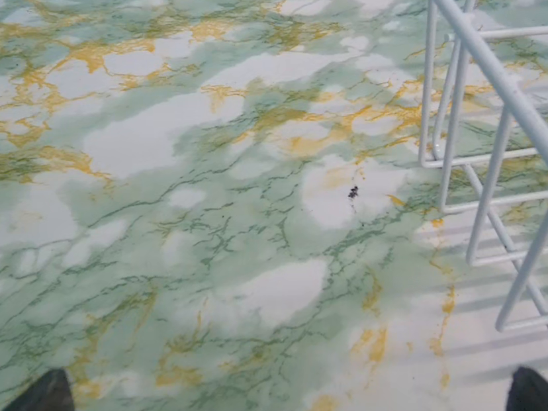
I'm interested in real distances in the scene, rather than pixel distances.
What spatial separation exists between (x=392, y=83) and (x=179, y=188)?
149mm

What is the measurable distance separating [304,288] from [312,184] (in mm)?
55

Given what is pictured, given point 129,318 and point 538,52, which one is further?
point 538,52

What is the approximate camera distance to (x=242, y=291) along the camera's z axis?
7.93 inches

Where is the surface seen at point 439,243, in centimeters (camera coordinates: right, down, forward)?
(8.0, 1.6, 21.6)

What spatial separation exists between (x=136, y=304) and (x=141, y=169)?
0.229 feet

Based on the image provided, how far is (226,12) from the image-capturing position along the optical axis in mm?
322

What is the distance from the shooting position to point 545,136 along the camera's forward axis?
9.2cm

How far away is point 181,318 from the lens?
19.4 cm

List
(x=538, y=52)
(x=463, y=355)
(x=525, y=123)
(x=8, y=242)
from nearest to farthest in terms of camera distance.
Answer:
(x=525, y=123)
(x=463, y=355)
(x=8, y=242)
(x=538, y=52)

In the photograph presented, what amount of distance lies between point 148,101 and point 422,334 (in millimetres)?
190

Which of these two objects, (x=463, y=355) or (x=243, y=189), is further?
(x=243, y=189)

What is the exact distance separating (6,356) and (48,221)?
5.8 cm

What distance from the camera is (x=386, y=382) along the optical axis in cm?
18.2

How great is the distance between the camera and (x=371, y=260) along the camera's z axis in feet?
0.691

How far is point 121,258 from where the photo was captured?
0.209 m

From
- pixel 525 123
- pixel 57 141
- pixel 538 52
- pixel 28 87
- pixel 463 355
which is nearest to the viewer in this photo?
pixel 525 123

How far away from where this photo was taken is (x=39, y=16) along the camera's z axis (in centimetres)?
31.2

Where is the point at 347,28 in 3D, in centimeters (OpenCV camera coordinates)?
(5.5, -12.4, 31.5)

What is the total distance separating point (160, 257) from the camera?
21.0cm

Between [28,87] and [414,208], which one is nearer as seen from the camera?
[414,208]

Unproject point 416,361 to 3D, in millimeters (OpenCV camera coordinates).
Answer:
(58, 56, 187)

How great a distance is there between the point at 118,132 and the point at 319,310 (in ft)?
0.476
